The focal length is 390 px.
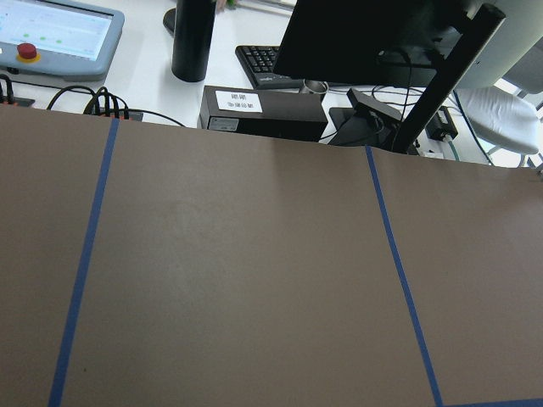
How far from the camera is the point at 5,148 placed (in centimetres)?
48.4

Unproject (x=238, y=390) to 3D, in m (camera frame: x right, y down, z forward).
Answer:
(-0.033, 0.192, 0.398)

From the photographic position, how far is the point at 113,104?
630mm

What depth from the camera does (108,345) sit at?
39.0 centimetres

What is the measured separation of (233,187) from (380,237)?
8.72 inches

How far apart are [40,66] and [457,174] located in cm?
75.0

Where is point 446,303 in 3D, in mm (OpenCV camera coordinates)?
(236, 137, 527)

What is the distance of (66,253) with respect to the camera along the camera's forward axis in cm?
43.0

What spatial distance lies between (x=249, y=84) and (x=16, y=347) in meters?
0.643

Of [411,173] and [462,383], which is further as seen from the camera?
[411,173]

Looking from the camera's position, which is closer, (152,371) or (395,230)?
(152,371)

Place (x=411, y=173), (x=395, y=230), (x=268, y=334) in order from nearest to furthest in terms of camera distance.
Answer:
1. (x=268, y=334)
2. (x=395, y=230)
3. (x=411, y=173)

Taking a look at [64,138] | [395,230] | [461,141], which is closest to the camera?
[64,138]

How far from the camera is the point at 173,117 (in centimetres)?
73.2

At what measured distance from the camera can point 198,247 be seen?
1.567ft

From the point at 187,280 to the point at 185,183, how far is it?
13.9 cm

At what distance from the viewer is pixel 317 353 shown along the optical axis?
17.40 inches

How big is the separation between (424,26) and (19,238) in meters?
0.655

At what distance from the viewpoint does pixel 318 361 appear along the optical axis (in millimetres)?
437

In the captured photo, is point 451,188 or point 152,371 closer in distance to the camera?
point 152,371

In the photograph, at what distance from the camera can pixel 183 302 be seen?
1.424ft

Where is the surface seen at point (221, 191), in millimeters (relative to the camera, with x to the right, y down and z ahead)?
(-68, -15, 534)

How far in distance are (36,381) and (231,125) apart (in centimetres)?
46.7
